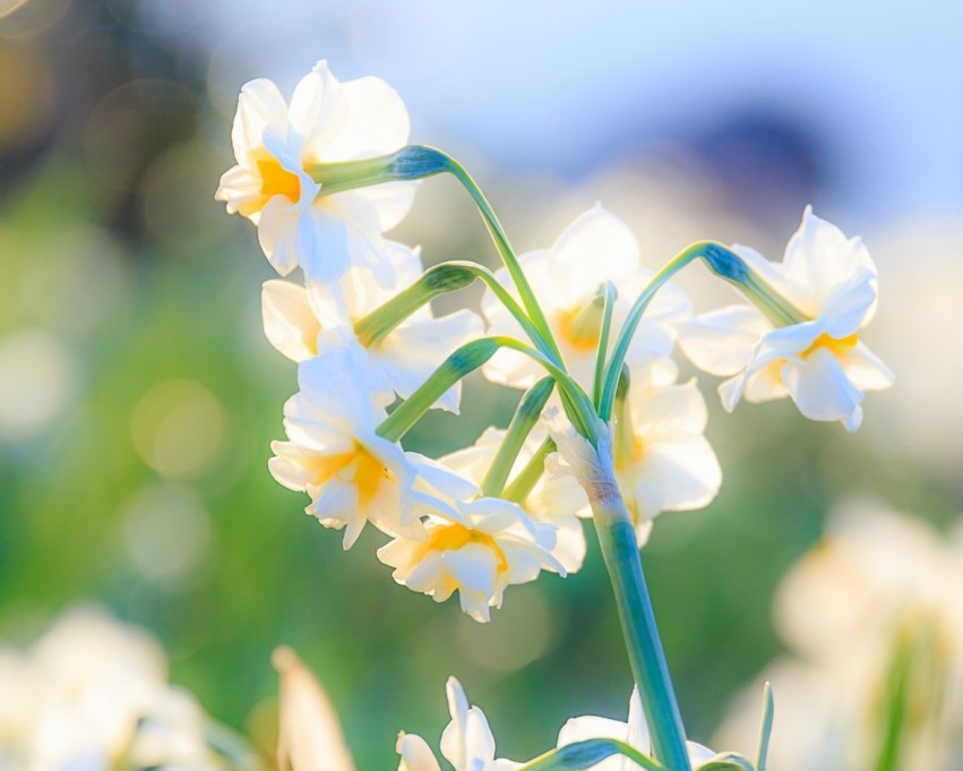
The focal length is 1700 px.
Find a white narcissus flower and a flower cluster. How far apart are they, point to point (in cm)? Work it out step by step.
White narcissus flower: pixel (306, 145), depth ≈ 27.5 cm
Flower cluster: pixel (521, 342), depth ≈ 25.6 cm
Difference across the image ≈ 4.7 cm
Depth difference = 27.5 − 25.6 = 1.9 cm
Distance = √(difference across the image² + depth difference²) = √(4.7² + 1.9²) = 5.1 cm
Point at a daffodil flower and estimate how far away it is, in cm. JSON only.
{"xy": [808, 343], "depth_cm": 27.3}
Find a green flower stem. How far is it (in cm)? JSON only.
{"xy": [428, 168], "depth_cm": 27.3}
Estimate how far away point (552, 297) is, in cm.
29.6
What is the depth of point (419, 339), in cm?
27.8
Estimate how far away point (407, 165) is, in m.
0.272
